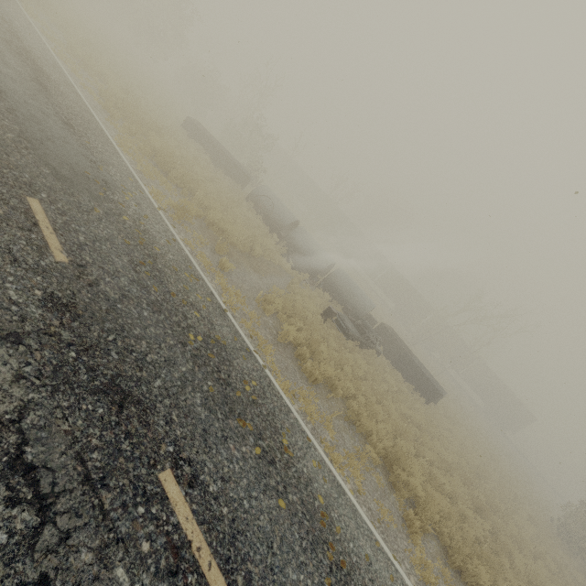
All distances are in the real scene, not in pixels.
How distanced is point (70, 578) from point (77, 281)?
3.60 metres

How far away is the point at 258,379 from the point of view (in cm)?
648

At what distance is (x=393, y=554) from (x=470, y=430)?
70.6 ft

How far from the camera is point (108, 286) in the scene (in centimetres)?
493

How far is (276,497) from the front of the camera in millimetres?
4500

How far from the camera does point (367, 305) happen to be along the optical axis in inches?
751

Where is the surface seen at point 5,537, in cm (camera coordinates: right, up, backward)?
(-224, -190, -228)

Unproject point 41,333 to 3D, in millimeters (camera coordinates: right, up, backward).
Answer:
(-3053, -495, -3559)

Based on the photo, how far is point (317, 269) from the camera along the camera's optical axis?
19.7 m

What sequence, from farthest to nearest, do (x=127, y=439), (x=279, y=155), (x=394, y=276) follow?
(x=279, y=155) > (x=394, y=276) > (x=127, y=439)

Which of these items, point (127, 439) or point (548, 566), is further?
point (548, 566)

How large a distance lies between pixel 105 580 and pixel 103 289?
370 centimetres

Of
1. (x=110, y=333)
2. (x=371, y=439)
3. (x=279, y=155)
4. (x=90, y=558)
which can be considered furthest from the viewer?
(x=279, y=155)

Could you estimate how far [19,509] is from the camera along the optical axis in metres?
2.44

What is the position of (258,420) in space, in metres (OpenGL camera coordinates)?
(-0.64, -2.39, -5.47)

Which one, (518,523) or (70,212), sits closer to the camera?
(70,212)

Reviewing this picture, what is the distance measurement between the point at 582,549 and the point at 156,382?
2927 cm

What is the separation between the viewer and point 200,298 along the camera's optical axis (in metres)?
6.96

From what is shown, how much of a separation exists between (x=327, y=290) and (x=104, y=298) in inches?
627

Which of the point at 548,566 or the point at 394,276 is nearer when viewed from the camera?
the point at 548,566
